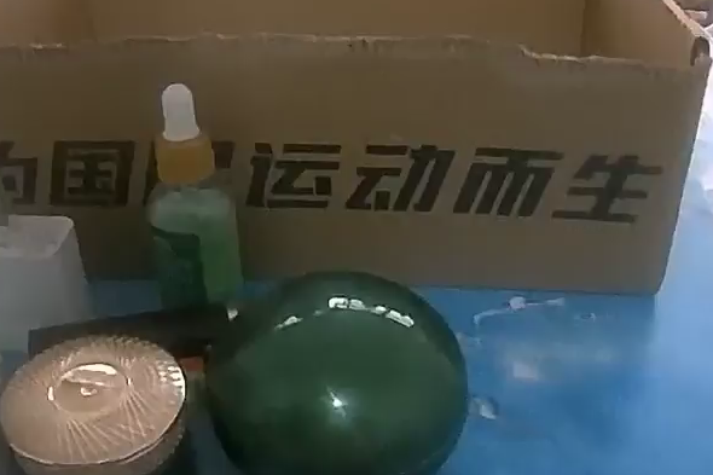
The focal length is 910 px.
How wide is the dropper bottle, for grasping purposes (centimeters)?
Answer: It measures about 3 cm.
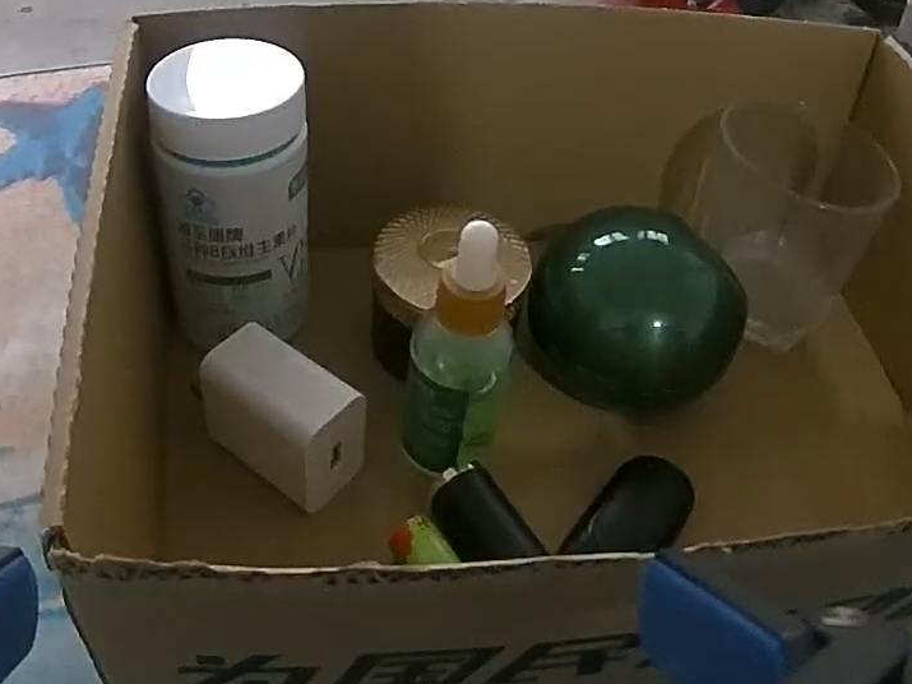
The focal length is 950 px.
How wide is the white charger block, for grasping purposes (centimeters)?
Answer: It measures about 7 cm.
